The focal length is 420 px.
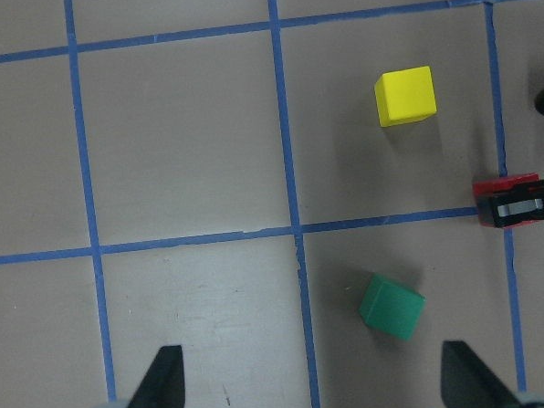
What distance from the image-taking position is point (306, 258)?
48.9 cm

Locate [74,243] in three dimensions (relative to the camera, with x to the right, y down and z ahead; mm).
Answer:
(-232, 46, 499)

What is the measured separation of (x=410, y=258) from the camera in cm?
48.5

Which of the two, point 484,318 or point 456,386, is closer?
point 456,386

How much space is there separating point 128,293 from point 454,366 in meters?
0.43

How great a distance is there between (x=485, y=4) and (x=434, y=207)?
0.24m

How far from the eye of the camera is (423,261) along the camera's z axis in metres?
0.48

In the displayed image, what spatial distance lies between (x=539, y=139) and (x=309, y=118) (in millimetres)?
262

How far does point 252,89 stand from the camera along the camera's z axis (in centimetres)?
48.5

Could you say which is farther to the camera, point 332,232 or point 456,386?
point 332,232

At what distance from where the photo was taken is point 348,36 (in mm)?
479

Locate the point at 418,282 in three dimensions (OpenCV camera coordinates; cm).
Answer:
(16.8, 9.0, 48.6)

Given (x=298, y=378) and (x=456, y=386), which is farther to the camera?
(x=298, y=378)

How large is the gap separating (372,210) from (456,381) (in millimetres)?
360

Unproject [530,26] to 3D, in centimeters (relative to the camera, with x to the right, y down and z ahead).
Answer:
(29.2, -20.0, 47.1)

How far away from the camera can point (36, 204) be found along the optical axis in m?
0.50

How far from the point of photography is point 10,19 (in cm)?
49.3

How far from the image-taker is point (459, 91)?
477 millimetres

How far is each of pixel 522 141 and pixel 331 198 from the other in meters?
0.23

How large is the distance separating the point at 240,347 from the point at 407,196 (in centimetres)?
26.0

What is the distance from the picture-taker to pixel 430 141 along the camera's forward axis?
1.575 ft
